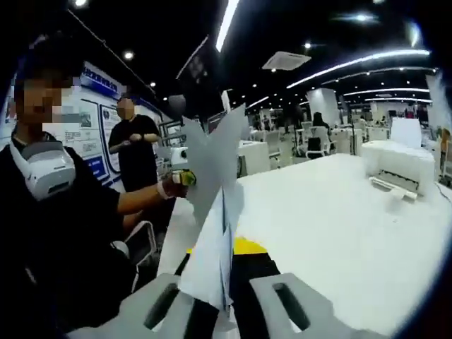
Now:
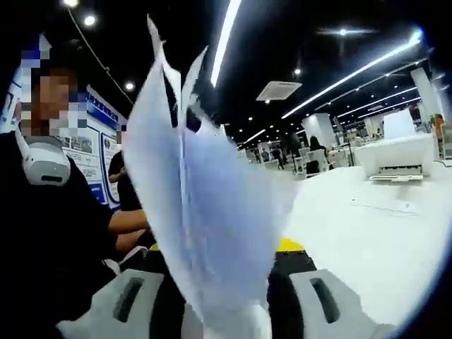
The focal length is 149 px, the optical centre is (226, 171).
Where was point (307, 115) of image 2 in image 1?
[313, 88]
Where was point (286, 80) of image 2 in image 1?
[295, 52]
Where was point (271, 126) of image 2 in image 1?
[275, 94]
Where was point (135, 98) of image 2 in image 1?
[134, 67]
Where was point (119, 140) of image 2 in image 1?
[120, 110]
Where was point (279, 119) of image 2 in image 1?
[283, 89]
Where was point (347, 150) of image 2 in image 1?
[350, 131]
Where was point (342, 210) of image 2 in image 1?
[339, 207]
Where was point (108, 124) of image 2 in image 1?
[107, 95]
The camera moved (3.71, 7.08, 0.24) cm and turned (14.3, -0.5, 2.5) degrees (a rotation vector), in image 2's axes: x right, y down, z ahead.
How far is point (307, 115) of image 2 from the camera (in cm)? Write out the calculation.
In image 1: (313, 88)
Lens distortion: too large to triangulate
Depth ≈ 495.4 cm
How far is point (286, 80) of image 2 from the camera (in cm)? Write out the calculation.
In image 1: (295, 52)
Lens distortion: too large to triangulate
Depth ≈ 264.8 cm
